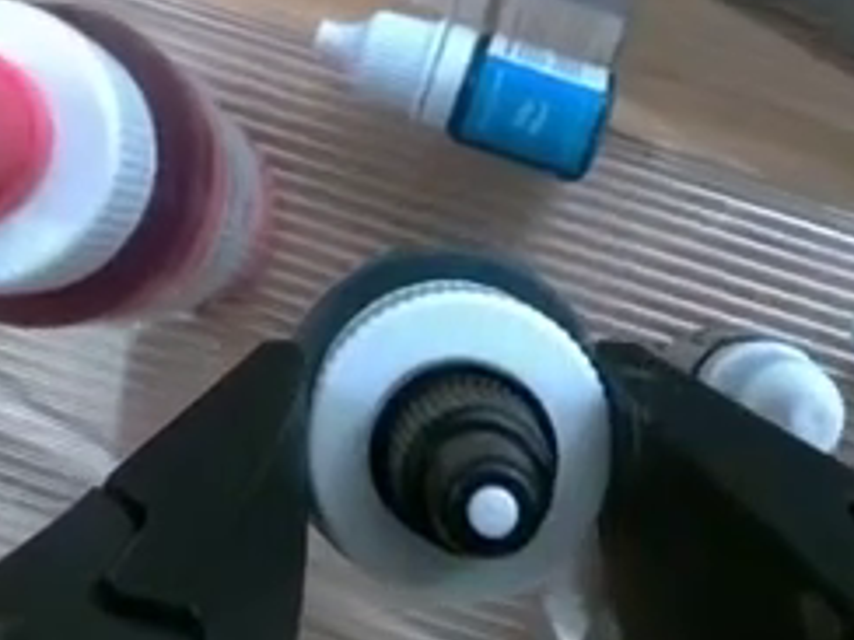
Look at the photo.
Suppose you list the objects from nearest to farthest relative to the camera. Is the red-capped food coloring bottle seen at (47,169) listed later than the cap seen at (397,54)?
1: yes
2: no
2
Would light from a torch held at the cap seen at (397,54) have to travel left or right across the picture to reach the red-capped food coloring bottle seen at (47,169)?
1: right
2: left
2
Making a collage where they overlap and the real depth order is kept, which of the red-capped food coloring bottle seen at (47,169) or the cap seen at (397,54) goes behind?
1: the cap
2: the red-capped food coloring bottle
1
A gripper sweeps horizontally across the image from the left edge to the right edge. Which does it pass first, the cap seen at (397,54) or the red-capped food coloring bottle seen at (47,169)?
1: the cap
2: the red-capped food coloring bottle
2
